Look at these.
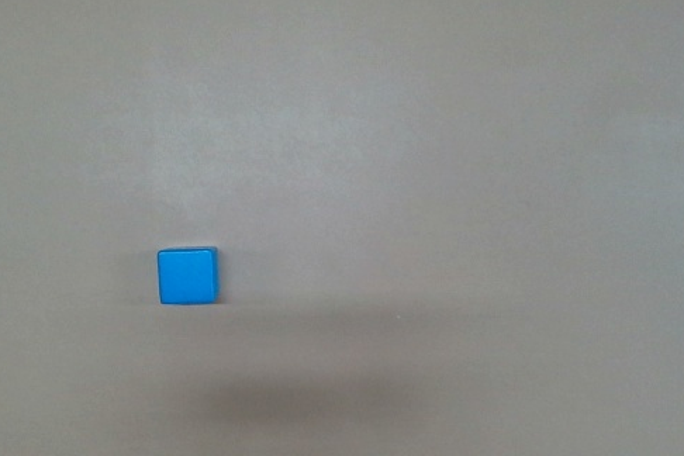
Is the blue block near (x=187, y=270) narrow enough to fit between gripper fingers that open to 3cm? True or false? false
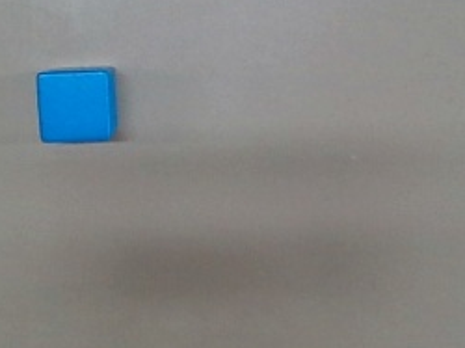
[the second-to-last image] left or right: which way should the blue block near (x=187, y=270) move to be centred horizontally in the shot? right
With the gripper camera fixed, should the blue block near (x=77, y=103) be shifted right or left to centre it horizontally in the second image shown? right
